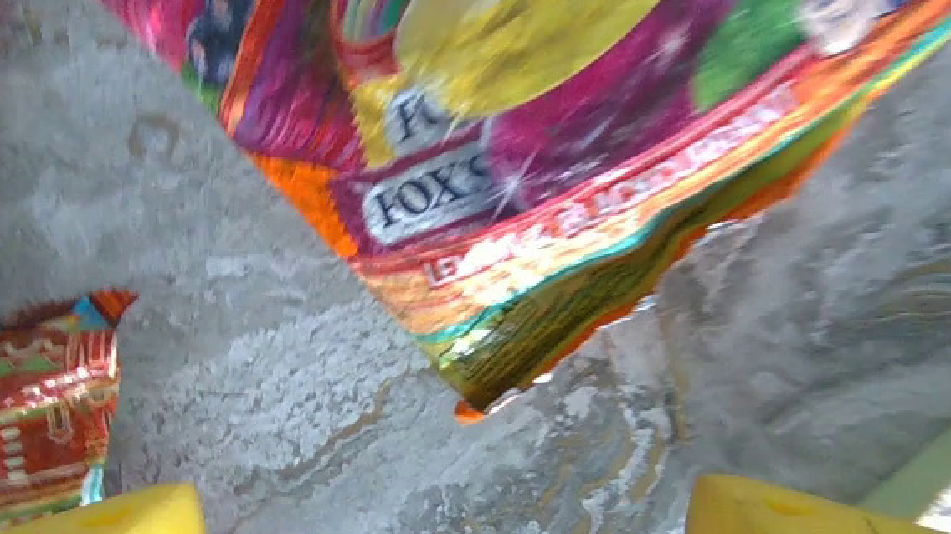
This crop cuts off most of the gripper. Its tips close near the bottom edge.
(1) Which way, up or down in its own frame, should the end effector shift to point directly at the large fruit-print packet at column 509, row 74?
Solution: up
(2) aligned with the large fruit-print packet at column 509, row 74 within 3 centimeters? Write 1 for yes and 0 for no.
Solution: 0
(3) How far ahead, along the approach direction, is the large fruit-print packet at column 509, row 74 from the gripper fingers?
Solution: 41 millimeters
